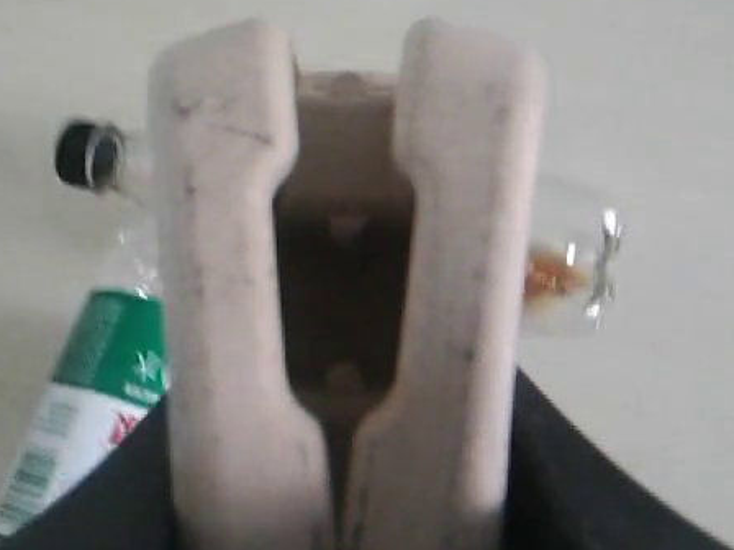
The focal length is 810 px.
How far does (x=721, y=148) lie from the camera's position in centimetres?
37.9

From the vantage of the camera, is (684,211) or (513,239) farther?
(684,211)

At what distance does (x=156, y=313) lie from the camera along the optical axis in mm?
305

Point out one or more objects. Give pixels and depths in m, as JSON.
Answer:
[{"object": "slim bottle", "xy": [570, 262], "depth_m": 0.365}, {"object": "green-labelled bottle", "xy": [81, 410], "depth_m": 0.292}]

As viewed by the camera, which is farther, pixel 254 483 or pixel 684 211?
pixel 684 211

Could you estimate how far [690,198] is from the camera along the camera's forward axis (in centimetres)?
37.2

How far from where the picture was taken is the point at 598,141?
0.386m

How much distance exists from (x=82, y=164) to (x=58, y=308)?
0.227 feet

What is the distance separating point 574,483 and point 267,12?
39.0cm

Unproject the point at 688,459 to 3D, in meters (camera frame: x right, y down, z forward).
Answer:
(0.127, 0.072, 0.332)

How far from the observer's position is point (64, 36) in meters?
0.435

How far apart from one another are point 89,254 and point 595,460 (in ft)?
1.097

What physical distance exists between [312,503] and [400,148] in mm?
36

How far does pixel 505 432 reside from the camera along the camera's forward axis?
8.3cm

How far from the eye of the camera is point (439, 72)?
0.084 meters

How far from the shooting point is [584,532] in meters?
0.077

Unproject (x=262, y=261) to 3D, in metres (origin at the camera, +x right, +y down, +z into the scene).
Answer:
(-0.010, -0.001, 0.078)

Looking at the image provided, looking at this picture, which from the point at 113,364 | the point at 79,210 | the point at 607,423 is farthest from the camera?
the point at 79,210
